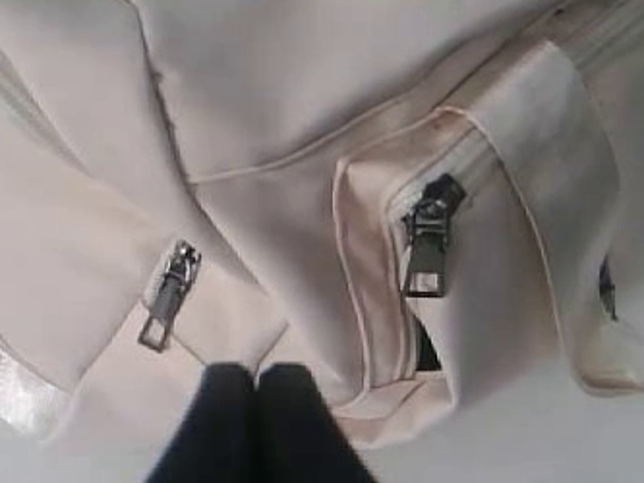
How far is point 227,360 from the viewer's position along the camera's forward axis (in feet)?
1.002

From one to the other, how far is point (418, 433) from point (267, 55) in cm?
13.5

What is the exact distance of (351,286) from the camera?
27.3 centimetres

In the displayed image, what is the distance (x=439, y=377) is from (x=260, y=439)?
0.205 m

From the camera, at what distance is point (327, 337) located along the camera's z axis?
10.87 inches

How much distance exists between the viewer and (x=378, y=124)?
24.4cm

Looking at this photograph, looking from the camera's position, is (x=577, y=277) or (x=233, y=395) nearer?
(x=233, y=395)

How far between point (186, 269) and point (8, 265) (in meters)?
0.077

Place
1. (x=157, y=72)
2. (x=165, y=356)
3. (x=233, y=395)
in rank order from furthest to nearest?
(x=165, y=356) > (x=157, y=72) > (x=233, y=395)

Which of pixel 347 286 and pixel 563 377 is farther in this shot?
pixel 563 377

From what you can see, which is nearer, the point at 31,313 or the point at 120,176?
the point at 120,176

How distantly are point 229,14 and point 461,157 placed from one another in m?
0.070

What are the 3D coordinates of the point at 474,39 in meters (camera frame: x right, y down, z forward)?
(0.038, -0.051, 0.240)

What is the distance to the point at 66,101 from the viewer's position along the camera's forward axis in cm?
24.5

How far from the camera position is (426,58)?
0.780 feet

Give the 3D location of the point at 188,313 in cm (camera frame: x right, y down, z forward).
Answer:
(-4.4, 2.4, 31.2)

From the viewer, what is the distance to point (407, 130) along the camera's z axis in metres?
0.244

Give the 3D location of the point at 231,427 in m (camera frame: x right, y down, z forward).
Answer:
(-0.009, 0.019, 0.098)

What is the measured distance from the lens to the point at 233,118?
0.242 m

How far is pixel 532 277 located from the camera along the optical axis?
27.7cm

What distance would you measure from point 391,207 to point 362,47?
41 mm

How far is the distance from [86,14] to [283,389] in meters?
0.169

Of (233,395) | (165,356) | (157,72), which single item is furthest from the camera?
(165,356)
